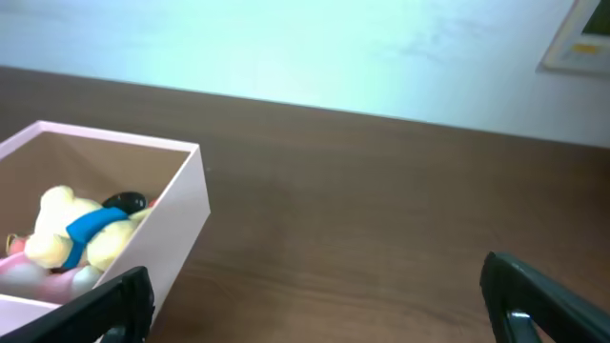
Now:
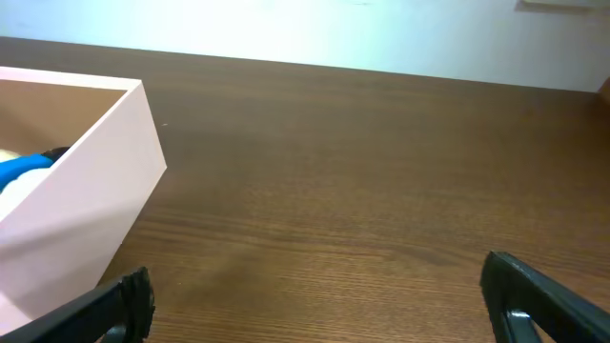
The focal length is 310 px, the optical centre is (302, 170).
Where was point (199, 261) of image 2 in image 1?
[238, 304]
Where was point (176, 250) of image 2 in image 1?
[219, 292]
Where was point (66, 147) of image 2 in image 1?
[131, 193]
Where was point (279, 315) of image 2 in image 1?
out of view
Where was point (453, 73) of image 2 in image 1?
[476, 125]
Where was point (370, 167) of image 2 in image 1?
[391, 221]
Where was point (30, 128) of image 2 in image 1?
[104, 175]
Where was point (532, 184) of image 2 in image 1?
[547, 247]
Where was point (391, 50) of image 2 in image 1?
[416, 102]
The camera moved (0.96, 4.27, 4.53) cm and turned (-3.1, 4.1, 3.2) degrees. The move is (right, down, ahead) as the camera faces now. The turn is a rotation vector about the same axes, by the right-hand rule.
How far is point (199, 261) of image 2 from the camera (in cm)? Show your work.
Same point in image 1: (238, 304)
Lens distortion: small
Without the rotation = (238, 304) rotated by (3.1, -4.1, -3.2) degrees = (223, 290)
Disparity in y = 290 - 261 = 29 px
Pixels from centre = 290 - 170 = 120 px
Depth = (focal length × move down - pixels from centre × move ahead) / disparity = (310 × 4.27 - 120 × 4.53) / 29 = (1323.7 - 543.6) / 29 = 780.1 / 29 = 26.9 cm
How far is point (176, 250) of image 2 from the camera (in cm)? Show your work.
Same point in image 1: (219, 292)
Lens distortion: small
Without the rotation = (219, 292) rotated by (3.1, -4.1, -3.2) degrees = (203, 280)
Disparity in y = 280 - 250 = 30 px
Pixels from centre = 280 - 170 = 110 px
Depth = (focal length × move down - pixels from centre × move ahead) / disparity = (310 × 4.27 - 110 × 4.53) / 30 = (1323.7 - 498.3) / 30 = 825.4 / 30 = 27.5 cm
